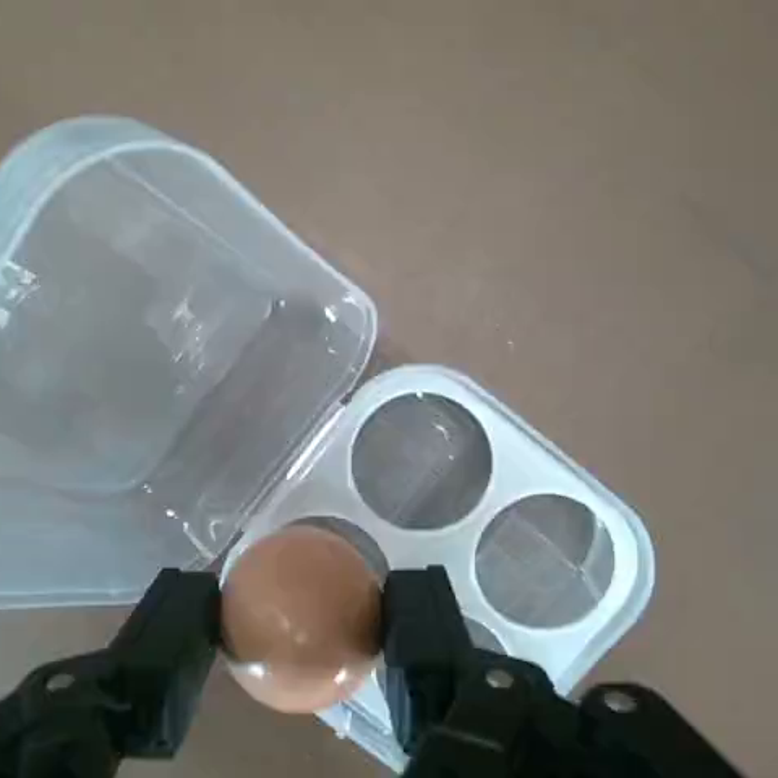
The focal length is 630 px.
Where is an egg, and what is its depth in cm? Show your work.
Pixel: (297, 619)
Endpoints: (300, 525), (300, 713)
Apparent size = 713 - 525 = 188 px
True size ≈ 3.9 cm
Distance = focal length × true size / apparent size = 630 × 3.9 / 188 = 13.1 cm
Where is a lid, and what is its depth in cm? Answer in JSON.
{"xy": [98, 371], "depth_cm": 14.9}
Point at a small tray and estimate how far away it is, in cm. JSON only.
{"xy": [613, 535], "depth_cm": 18.0}
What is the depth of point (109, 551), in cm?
16.2
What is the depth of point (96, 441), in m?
0.16
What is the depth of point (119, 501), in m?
0.17
